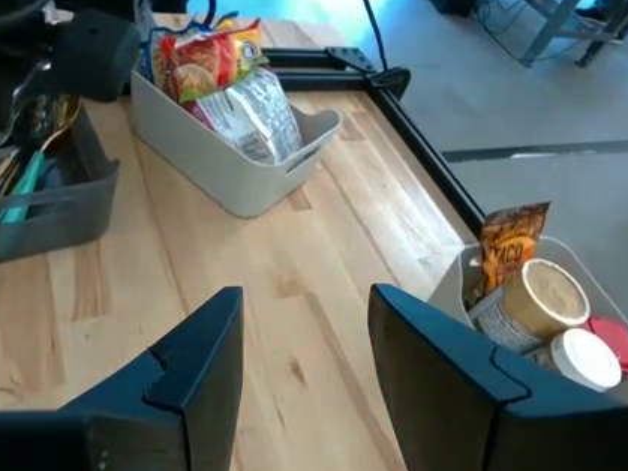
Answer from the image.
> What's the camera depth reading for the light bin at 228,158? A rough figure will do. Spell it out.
Forty-three centimetres
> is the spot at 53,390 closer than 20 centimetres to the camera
No
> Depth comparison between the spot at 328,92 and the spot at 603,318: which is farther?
The spot at 328,92
